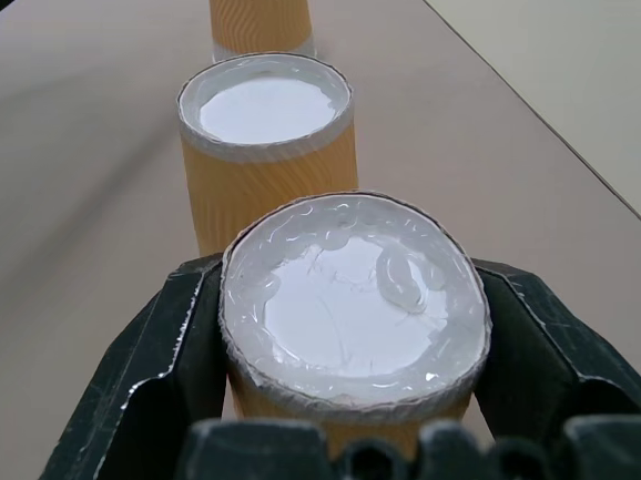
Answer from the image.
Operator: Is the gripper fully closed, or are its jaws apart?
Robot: Its jaws are apart, with an object between them.
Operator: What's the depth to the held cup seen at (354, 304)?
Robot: Approximately 7.9 cm
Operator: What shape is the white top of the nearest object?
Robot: It is round.
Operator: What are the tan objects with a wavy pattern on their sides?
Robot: upside-down paper cups
